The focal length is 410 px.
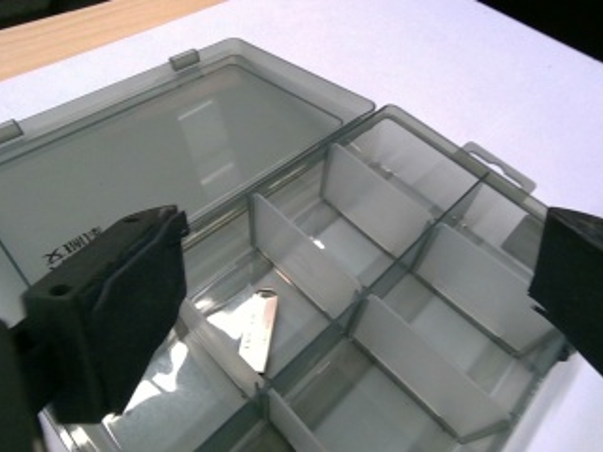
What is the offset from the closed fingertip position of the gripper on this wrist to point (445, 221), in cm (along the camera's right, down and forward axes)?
(4.8, -0.4, 7.3)

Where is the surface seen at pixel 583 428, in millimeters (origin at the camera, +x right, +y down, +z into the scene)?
(120, 86, 163)

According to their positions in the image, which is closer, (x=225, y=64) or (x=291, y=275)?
(x=291, y=275)

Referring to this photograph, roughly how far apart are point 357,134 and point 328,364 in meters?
0.117

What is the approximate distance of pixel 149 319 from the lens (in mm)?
86

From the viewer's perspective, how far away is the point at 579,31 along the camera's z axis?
441 mm

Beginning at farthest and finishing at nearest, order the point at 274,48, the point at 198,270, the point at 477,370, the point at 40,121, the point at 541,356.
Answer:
the point at 274,48 > the point at 40,121 > the point at 198,270 > the point at 477,370 > the point at 541,356

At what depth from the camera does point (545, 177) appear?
0.825 feet

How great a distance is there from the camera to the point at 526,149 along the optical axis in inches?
10.49

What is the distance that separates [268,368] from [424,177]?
0.125 metres

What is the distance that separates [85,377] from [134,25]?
0.330 metres

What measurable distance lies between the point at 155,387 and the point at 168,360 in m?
0.011

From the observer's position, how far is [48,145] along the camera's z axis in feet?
0.760

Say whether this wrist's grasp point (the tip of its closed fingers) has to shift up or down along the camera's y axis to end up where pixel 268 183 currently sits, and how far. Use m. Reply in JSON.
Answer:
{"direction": "up", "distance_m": 0.021}

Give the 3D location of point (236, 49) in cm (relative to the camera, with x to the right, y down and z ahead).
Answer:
(-4.5, -12.3, 29.0)

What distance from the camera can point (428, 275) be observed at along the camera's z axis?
19.5 centimetres

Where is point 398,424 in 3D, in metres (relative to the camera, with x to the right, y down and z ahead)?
(0.039, 0.080, 0.161)

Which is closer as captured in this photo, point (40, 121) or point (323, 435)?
point (323, 435)

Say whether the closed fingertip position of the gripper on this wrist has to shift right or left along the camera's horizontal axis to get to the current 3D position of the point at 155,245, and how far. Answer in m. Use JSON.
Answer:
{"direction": "left", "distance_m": 0.049}

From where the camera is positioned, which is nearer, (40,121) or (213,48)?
(40,121)

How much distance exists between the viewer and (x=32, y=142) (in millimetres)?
233

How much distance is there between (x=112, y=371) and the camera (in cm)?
7.4

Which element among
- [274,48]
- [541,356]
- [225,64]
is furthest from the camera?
[274,48]

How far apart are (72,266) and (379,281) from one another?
4.23 inches

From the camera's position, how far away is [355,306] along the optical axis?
0.150 m

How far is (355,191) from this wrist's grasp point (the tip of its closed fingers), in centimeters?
9.5

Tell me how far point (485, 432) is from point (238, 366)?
0.090 m
